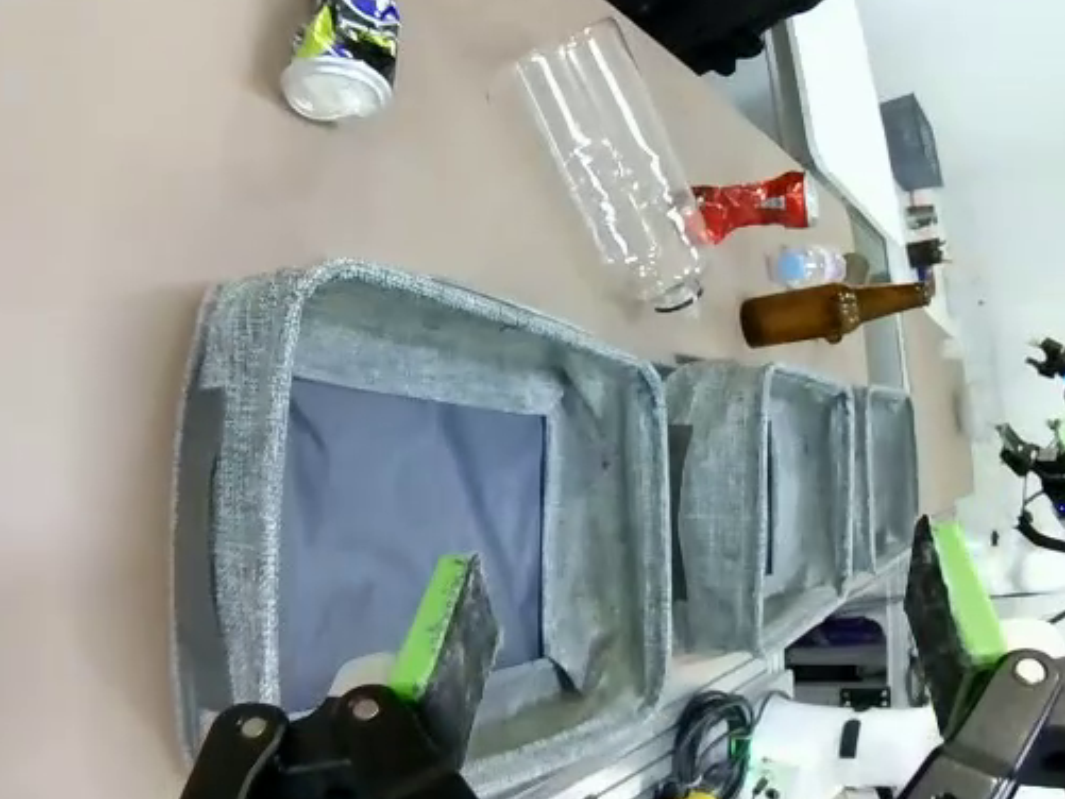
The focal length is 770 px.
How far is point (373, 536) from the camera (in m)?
0.375
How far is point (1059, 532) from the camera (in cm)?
92.0
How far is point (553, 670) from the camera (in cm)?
45.9
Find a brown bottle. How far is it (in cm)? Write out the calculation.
Location: (823, 311)
Opposite edges: (835, 285), (838, 340)
Span in pixels = sqrt((838 - 835)**2 + (340 - 285)**2) = 55 px
True span ~ 5.7 cm
Depth = focal length * true span / span in pixels = 770 * 5.7 / 55 = 79.8 cm
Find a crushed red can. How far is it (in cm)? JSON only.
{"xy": [785, 198], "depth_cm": 63.4}
